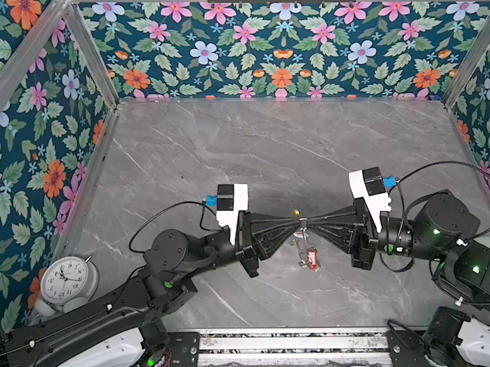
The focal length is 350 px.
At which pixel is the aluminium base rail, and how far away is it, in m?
(225, 350), 0.769 m
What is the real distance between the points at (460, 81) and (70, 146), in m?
1.245
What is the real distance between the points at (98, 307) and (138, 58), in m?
0.815
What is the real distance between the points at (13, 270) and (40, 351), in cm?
45.4
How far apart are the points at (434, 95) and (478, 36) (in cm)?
26.1
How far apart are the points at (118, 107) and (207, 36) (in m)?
0.432
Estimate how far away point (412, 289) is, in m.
0.838
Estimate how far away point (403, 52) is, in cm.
112.5
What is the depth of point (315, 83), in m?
1.221
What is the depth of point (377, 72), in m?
1.193
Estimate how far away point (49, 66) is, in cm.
93.0
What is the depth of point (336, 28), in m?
1.060
